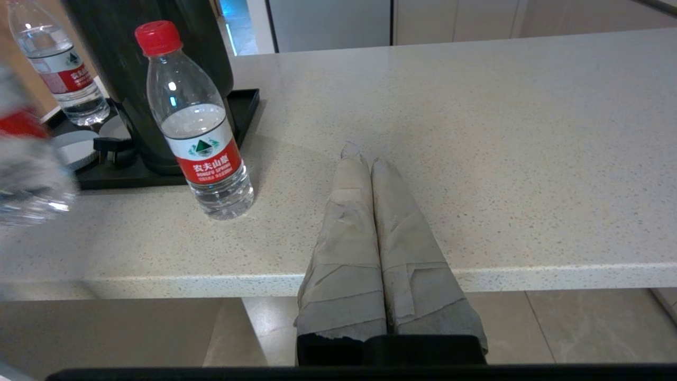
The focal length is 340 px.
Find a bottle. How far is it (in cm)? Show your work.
Pixel: (40, 37)
Edges: (37, 72), (73, 48)
Size in pixels = √((73 - 37)² + (72 - 48)²) = 43 px
Physical size ≈ 6.2 cm
Distance = focal length · physical size / size in pixels = 340 · 6.2 / 43 = 49.0 cm
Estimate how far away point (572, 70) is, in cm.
59.1
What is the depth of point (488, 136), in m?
0.464
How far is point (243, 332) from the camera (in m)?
1.157
